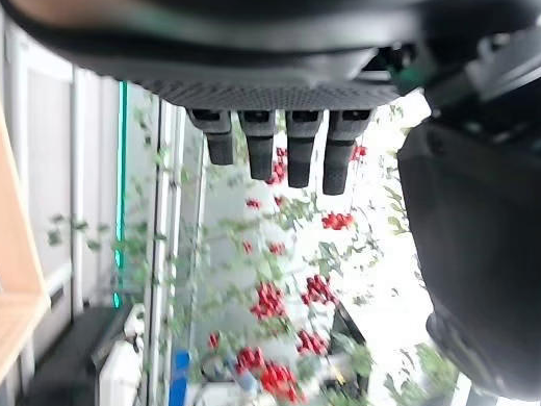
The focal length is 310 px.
Query: Please report the distance between the lens and point (21,248). Roughly is fine.
Result: 450 millimeters
Query: Please report the distance between the lens and point (487,300). Roughly is fine.
Result: 83 millimeters
Query: Please report the distance between the lens and point (466,343). Roughly is fine.
Result: 97 millimeters
Query: Please report the distance between the lens and point (469,267). Roughly is fine.
Result: 83 millimeters
Query: Please report the distance between the lens and point (4,338). Roughly is fine.
Result: 452 millimeters
Query: Please report the distance between the lens and point (163,95). Roughly is fine.
Result: 78 millimeters
Query: Compute the norm of the vector from point (163,95) to point (466,343). Roughly is fine.
Result: 113 millimeters
